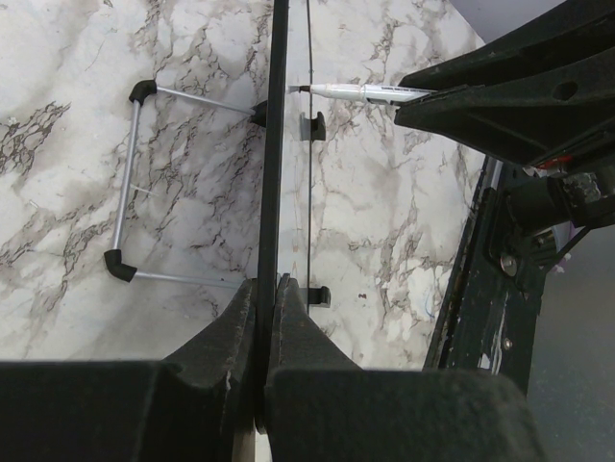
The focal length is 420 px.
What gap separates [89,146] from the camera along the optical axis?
0.942 ft

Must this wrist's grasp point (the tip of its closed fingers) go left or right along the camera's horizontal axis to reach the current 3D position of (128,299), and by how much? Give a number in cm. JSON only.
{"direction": "left", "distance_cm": 10.7}

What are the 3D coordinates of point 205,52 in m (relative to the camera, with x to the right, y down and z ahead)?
(-0.091, -0.158, 0.365)

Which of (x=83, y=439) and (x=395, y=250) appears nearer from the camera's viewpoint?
(x=83, y=439)

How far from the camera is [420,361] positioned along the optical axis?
405 mm

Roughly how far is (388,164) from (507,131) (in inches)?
9.54

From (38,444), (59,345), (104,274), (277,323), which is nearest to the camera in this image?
(38,444)

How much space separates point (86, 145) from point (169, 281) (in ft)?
0.37

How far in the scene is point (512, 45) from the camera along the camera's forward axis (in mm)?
202

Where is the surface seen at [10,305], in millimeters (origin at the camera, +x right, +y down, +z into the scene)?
(-177, 44, 236)

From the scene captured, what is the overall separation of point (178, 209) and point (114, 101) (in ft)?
0.31

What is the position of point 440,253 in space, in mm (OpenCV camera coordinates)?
(147, 25, 466)

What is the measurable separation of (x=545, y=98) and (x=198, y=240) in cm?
23.5

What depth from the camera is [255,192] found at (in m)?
0.35

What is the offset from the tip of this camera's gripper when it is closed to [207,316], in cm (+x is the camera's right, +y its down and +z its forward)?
(-5.9, 4.2, 15.2)

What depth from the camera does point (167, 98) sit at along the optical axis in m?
0.33

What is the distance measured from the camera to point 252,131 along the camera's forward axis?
369mm

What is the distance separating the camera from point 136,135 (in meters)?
0.31

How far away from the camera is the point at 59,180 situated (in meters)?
0.27

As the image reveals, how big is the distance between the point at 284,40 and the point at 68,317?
0.697ft

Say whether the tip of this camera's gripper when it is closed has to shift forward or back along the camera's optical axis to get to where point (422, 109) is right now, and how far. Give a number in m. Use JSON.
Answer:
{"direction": "forward", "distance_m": 0.074}

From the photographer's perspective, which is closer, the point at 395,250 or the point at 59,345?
the point at 59,345

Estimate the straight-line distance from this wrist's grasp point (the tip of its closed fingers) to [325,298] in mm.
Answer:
204

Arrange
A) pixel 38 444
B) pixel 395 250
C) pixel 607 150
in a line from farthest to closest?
pixel 395 250 > pixel 607 150 > pixel 38 444

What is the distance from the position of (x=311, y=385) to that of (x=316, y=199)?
0.36 metres

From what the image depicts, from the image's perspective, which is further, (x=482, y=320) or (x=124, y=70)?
(x=482, y=320)

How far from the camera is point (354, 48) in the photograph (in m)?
0.49
